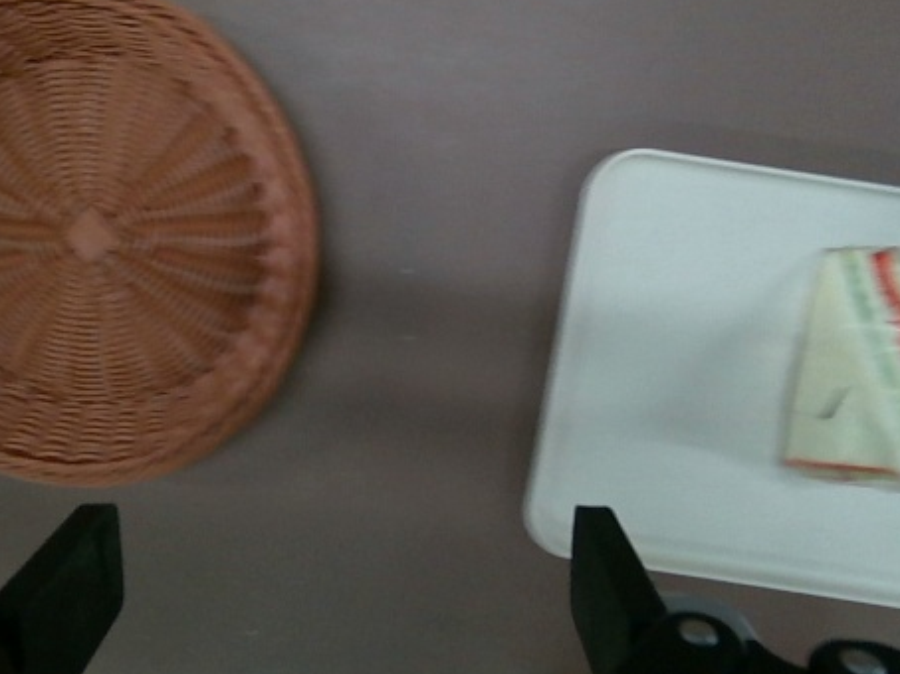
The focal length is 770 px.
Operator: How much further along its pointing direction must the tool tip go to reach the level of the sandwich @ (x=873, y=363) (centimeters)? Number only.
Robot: 24.9
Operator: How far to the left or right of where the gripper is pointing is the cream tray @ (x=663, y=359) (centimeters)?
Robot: right by 17.3
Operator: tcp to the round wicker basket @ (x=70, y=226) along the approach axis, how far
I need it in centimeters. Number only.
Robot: 32.1
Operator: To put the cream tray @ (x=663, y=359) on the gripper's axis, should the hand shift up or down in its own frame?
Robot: down
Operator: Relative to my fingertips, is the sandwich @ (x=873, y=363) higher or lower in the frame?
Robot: higher
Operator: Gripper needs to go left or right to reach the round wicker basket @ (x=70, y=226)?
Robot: left
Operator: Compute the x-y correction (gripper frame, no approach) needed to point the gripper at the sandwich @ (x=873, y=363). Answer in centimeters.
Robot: right by 26.6 / down by 4.1
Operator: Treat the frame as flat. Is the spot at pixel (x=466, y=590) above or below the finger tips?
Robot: below
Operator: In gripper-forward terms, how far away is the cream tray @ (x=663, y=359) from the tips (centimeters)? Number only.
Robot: 31.4
